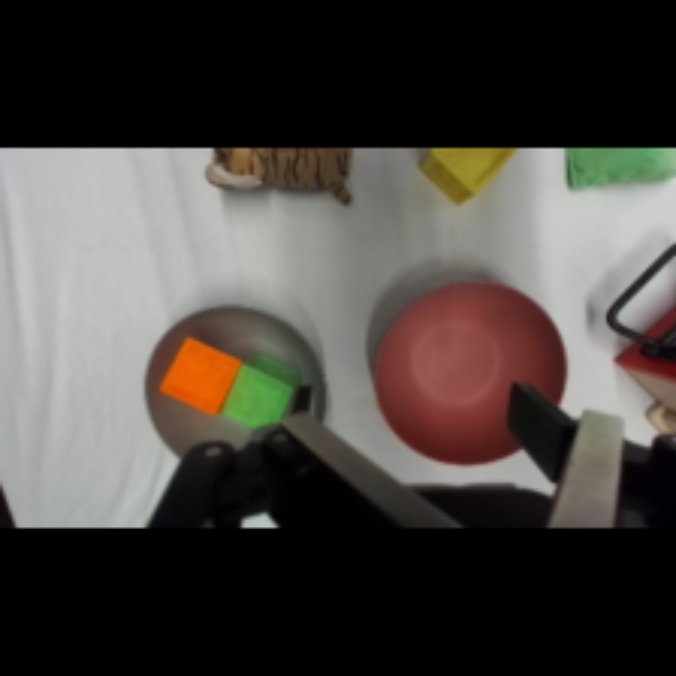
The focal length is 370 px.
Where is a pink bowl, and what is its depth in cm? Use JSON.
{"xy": [469, 366], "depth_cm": 39.2}
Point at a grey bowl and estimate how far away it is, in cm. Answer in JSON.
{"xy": [233, 330], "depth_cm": 38.9}
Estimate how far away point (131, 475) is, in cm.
43.6
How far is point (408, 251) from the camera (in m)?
0.38
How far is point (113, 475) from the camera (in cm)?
43.7
